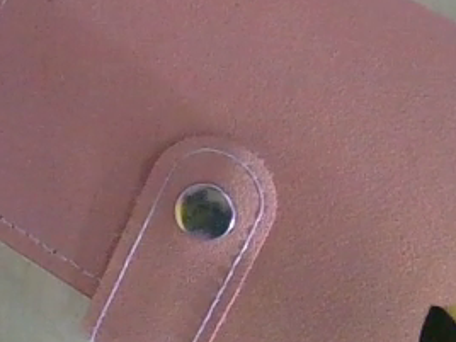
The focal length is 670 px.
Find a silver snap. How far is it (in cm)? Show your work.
Position in the image: (205, 208)
Opposite edges: (176, 211), (235, 211)
Apparent size = 235 - 176 = 59 px
Real size ~ 1.0 cm
Distance = focal length * real size / apparent size = 670 * 1.0 / 59 = 11.4 cm
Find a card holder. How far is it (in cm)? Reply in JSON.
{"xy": [266, 157], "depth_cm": 11.3}
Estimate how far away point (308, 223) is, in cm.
11.2
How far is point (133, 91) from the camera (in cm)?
11.7
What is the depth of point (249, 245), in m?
0.112
